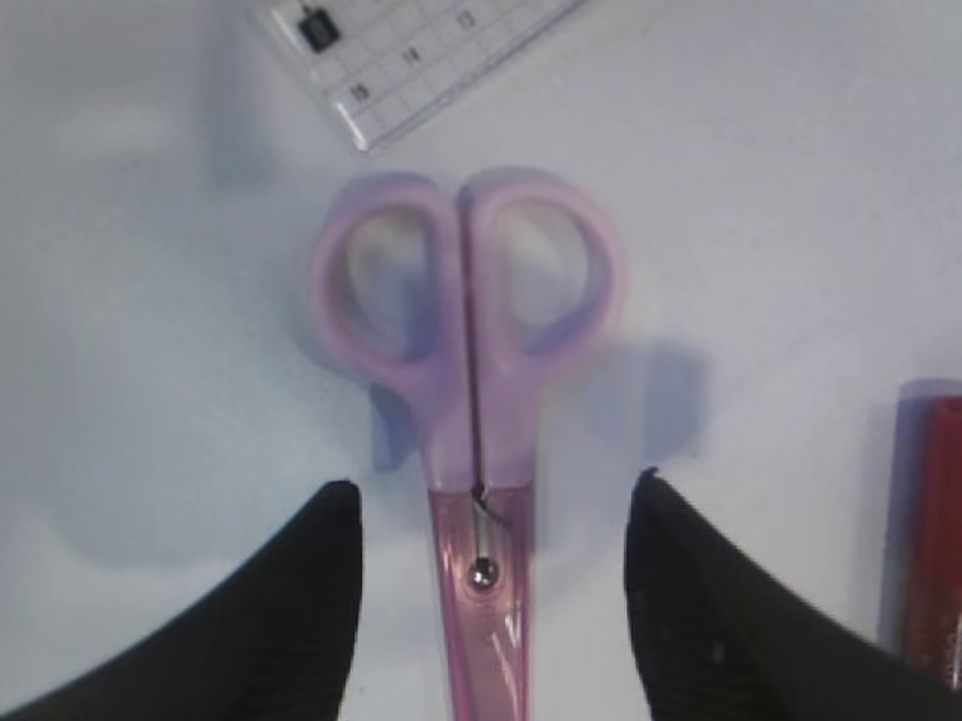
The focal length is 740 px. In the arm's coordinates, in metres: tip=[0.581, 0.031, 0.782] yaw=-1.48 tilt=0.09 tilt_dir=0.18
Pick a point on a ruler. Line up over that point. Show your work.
Ruler: at (414, 51)
Where the gripper would land: (494, 493)
Gap right in the image ≈ -0.014 m
Gap up in the image ≈ 0.074 m
Image right, in the arm's axes = (cos(yaw), sin(yaw)) = (cos(-1.48), sin(-1.48)) = (0.091, -0.996)
Image up, in the arm's axes = (-sin(yaw), cos(yaw)) = (0.996, 0.091)
Move = gap right × image right + gap up × image up = -0.014 × (0.091, -0.996) + 0.074 × (0.996, 0.091) = (0.072, 0.021) m
New position = tip + move = (0.581, 0.031) + (0.072, 0.021) = (0.653, 0.052) m
Length of the move = √(0.072² + 0.021²) = 0.075 m
Lined up before moving (within 0.02 m)? 0.075 ≥ 0.02, so no
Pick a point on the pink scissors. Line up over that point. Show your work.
Pink scissors: at (468, 347)
Where the gripper would land: (494, 493)
Gap right in the image ≈ -0.006 m
Gap up in the image ≈ 0.027 m
Image right, in the arm's axes = (cos(yaw), sin(yaw)) = (cos(-1.48), sin(-1.48)) = (0.091, -0.996)
Image up, in the arm's axes = (-sin(yaw), cos(yaw)) = (0.996, 0.091)
Move = gap right × image right + gap up × image up = -0.006 × (0.091, -0.996) + 0.027 × (0.996, 0.091) = (0.026, 0.008) m
New position = tip + move = (0.581, 0.031) + (0.026, 0.008) = (0.607, 0.039) m
Length of the move = √(0.026² + 0.008²) = 0.027 m
Lined up before moving (within 0.02 m)? 0.027 ≥ 0.02, so no
